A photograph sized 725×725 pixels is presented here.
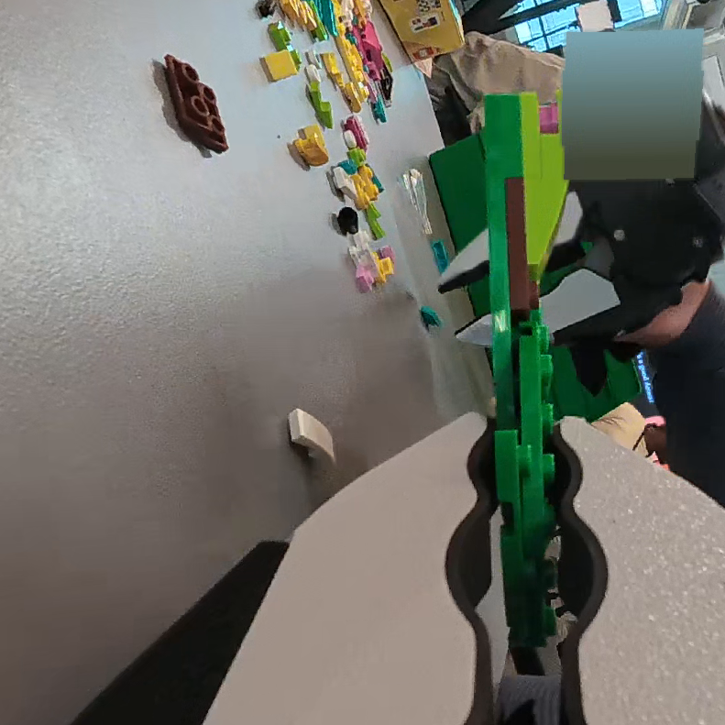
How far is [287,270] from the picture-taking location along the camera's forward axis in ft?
0.758

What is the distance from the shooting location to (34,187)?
13.1cm

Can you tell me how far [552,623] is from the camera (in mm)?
115

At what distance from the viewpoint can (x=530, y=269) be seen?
128mm

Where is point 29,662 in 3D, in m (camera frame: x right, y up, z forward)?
(-0.037, -0.036, 0.093)

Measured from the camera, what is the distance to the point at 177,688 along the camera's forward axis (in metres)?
0.077

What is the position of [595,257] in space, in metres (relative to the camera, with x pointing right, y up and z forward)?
(0.130, 0.055, 0.396)

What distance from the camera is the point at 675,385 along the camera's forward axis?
456 millimetres

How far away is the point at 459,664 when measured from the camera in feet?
0.242

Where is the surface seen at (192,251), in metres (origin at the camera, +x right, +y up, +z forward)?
(-0.033, 0.021, 0.176)

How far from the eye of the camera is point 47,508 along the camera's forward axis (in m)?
0.105

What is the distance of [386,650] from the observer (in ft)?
0.253
